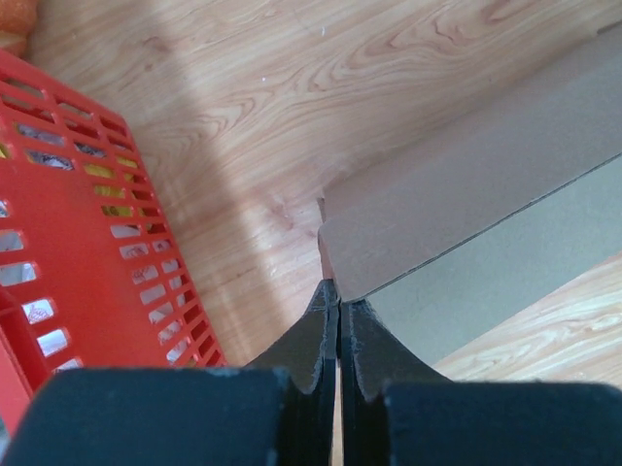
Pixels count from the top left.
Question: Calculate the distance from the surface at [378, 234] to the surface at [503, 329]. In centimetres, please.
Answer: 26.8 cm

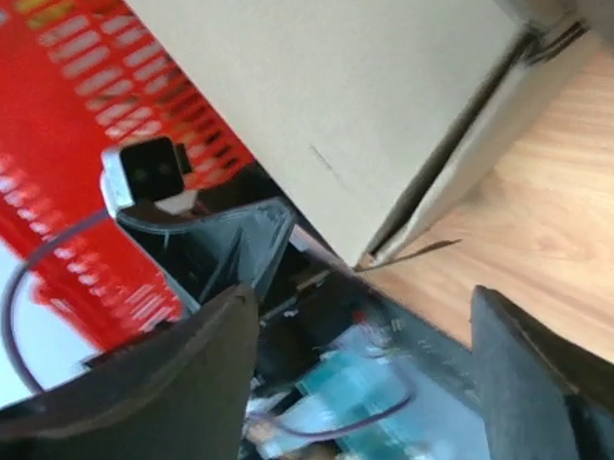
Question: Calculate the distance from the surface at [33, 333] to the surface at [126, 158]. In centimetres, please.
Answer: 58.5 cm

